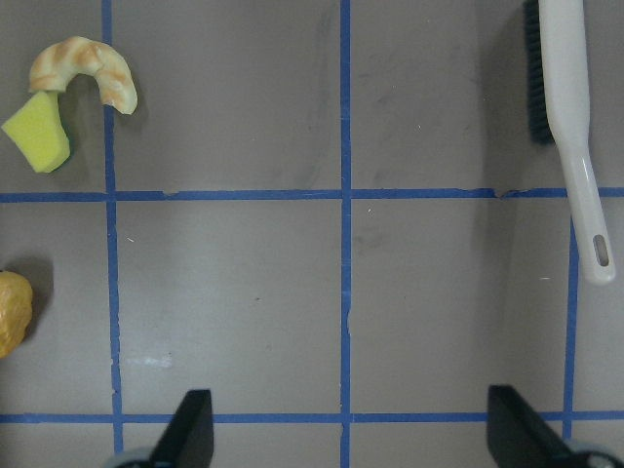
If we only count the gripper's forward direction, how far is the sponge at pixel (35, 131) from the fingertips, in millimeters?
Close to 296 mm.
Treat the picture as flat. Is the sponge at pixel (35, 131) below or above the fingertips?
In the picture, the sponge at pixel (35, 131) is above the fingertips.
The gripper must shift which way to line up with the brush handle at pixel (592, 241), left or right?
I'm going with right.
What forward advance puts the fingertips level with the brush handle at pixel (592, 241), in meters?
Close to 0.232 m.
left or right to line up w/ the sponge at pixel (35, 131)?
Left, no doubt.
